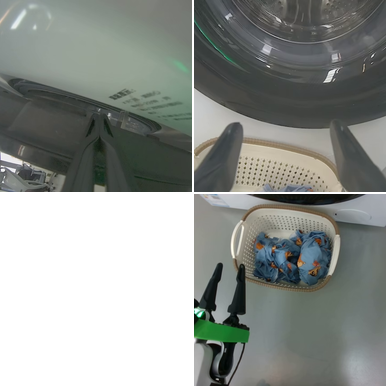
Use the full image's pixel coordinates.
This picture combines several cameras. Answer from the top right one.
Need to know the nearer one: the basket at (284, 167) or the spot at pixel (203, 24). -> the spot at pixel (203, 24)
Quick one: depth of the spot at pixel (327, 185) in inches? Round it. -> around 18 in
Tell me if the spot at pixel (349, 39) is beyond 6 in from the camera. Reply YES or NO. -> YES
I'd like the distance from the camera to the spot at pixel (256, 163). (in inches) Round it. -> around 19 in
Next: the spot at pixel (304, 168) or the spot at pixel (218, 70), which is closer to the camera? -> the spot at pixel (218, 70)
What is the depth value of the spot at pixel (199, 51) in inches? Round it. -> around 12 in
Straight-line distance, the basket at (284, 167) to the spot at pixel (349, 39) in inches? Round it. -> around 12 in
